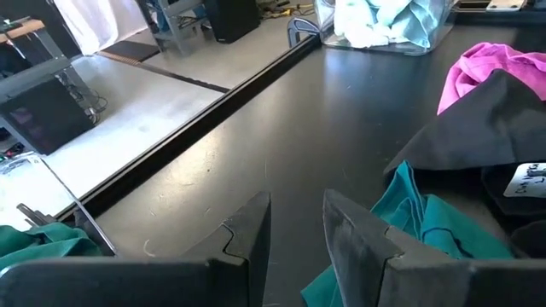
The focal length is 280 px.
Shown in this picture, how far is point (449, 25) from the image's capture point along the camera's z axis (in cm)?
52.5

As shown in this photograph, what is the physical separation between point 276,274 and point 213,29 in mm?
3831

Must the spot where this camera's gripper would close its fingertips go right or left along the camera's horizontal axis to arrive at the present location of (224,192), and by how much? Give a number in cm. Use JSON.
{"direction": "left", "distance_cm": 7.2}

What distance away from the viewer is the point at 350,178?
0.314 meters

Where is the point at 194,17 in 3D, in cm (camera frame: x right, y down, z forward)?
(-111.9, -191.9, 379.1)

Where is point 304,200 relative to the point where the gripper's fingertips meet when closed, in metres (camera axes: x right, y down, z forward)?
(0.022, 0.030, 0.195)

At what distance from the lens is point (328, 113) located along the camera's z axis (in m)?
0.417

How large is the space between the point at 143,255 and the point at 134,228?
0.153 ft

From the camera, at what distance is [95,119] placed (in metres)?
2.637

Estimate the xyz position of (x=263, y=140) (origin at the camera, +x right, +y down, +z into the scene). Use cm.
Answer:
(-1.7, -2.4, 40.3)

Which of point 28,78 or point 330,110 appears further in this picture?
point 28,78

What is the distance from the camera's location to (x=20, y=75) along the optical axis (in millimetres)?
2200

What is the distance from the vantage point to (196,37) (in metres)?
3.933

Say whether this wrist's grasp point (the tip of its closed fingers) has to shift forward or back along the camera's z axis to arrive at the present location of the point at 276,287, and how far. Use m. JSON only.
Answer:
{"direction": "forward", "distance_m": 0.131}

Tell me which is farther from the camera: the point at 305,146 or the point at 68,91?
the point at 68,91

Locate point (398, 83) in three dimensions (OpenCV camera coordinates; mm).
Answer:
(197, -116, 438)

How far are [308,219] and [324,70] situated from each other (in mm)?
335

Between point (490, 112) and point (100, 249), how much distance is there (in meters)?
0.379

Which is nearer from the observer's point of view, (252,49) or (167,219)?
(167,219)

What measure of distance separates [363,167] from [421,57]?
0.292m

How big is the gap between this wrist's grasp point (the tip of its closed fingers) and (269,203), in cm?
2.1

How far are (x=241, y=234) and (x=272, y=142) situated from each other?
328 mm

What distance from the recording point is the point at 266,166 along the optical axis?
1.177 ft

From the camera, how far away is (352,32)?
1.812ft

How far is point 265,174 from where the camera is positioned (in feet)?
1.146

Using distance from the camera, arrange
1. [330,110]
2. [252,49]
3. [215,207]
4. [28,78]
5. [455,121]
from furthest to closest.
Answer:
1. [252,49]
2. [28,78]
3. [330,110]
4. [215,207]
5. [455,121]

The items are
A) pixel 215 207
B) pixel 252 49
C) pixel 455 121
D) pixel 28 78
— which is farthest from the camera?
pixel 252 49
